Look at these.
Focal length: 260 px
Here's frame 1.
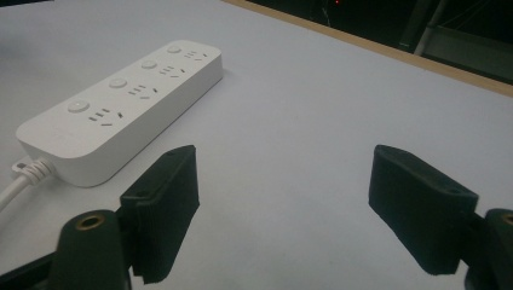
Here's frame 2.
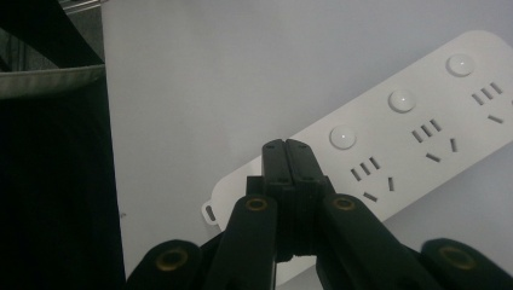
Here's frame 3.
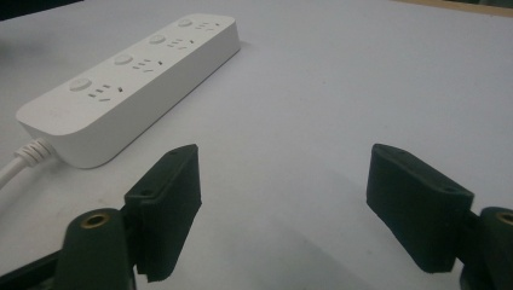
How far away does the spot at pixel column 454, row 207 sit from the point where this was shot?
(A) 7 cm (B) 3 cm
A
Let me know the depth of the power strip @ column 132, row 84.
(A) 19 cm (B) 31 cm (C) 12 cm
A
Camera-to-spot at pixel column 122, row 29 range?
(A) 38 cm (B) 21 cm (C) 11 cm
A
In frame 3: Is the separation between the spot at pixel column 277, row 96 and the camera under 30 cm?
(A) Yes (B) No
A
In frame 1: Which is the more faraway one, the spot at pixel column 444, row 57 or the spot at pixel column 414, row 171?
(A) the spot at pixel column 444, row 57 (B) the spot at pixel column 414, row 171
A
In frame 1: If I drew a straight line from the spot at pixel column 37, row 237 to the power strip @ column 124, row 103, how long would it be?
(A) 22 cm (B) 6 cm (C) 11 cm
C
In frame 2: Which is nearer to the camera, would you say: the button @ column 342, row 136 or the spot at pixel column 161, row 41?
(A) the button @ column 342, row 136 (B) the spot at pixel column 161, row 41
A
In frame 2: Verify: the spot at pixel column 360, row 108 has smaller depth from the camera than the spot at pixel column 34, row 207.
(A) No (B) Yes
B
